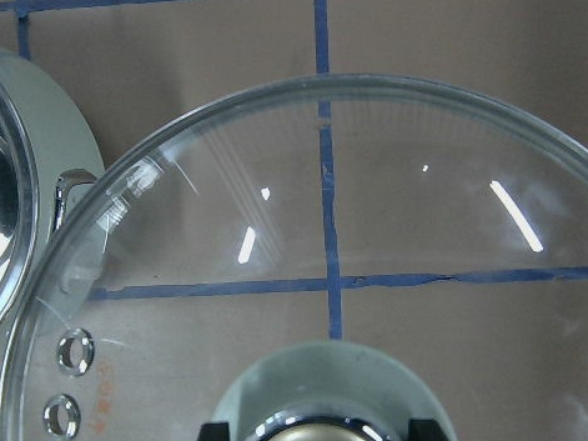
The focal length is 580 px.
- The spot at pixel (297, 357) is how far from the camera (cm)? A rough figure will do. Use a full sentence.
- Seen from the camera, the spot at pixel (297, 357) lies at a depth of 16 centimeters.
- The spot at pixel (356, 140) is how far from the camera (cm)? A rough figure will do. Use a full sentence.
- Seen from the camera, the spot at pixel (356, 140) lies at a depth of 45 centimeters.
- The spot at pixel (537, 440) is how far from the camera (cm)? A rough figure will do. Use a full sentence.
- Seen from the camera, the spot at pixel (537, 440) lies at a depth of 46 centimeters.
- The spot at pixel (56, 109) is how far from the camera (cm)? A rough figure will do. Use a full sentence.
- Seen from the camera, the spot at pixel (56, 109) lies at a depth of 39 centimeters.
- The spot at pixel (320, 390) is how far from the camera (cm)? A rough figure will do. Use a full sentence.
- Seen from the camera, the spot at pixel (320, 390) lies at a depth of 15 centimeters.
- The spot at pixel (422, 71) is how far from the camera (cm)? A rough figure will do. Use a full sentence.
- Seen from the camera, the spot at pixel (422, 71) lies at a depth of 46 centimeters.
